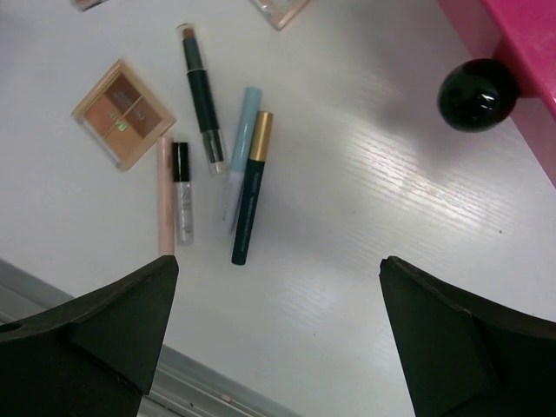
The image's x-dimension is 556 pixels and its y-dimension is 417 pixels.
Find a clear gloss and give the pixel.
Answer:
(182, 191)

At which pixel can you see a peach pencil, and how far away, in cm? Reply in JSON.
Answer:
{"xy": [165, 195], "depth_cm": 30.1}

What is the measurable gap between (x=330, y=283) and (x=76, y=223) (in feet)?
0.806

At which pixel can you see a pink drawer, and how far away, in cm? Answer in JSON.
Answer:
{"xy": [521, 35], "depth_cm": 15.2}

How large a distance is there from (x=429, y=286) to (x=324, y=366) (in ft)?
0.797

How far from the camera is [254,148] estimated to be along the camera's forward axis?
281mm

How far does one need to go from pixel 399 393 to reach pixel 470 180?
0.660 ft

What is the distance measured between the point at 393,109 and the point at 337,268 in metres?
0.139

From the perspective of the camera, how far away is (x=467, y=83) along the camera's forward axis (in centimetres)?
18.0

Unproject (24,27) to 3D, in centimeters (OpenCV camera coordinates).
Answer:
(-22.8, -16.3, 29.8)

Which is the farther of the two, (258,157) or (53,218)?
(53,218)

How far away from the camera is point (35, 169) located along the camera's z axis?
320 millimetres

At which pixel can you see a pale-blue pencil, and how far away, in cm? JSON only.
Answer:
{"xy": [241, 152], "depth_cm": 28.3}

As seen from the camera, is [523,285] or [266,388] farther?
[266,388]

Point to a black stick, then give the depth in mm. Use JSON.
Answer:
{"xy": [201, 91], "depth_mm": 277}

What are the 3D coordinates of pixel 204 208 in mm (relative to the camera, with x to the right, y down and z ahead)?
(-71, -4, 304)

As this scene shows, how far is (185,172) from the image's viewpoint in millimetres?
294

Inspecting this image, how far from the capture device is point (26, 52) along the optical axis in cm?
30.2

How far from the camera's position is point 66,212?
0.324 metres

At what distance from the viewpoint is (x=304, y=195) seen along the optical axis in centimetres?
29.1

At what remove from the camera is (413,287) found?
4.44 inches
